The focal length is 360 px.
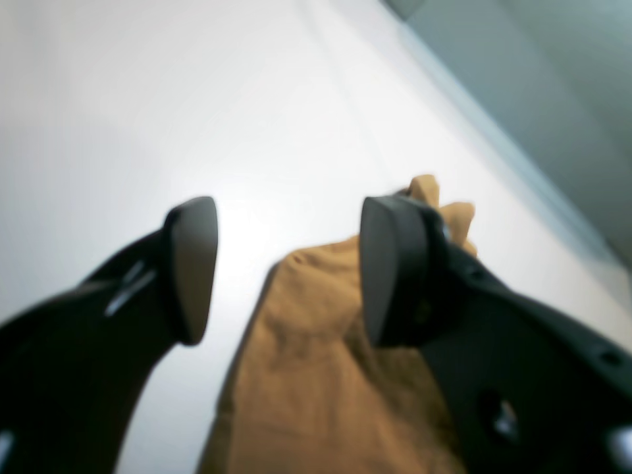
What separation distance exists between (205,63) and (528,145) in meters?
0.559

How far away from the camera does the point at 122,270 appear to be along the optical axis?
76 mm

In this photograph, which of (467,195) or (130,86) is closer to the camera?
(130,86)

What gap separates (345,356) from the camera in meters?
0.264

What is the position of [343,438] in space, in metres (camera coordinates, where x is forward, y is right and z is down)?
(0.237, 0.018, 0.133)

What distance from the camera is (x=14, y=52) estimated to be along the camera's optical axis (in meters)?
0.212

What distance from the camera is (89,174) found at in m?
0.213

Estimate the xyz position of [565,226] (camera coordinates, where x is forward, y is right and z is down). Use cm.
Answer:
(62.6, 41.7, -1.7)

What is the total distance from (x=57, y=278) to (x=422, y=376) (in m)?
0.269

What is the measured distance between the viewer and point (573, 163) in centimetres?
62.4

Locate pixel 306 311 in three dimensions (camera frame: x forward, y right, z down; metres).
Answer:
(0.261, -0.007, 0.055)

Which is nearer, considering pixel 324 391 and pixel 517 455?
pixel 517 455

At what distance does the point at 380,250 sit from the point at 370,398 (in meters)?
0.202

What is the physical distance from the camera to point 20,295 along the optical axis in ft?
0.561

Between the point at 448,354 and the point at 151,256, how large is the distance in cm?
7.2

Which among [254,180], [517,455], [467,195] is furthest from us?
[467,195]

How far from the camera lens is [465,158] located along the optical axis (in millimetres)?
509

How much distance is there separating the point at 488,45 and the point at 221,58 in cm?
42.9

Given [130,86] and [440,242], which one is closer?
[440,242]

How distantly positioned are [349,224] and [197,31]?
0.713 feet

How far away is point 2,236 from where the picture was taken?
0.577ft

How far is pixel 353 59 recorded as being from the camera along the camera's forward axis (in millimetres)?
439

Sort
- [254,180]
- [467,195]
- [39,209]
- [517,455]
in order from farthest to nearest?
[467,195]
[254,180]
[39,209]
[517,455]
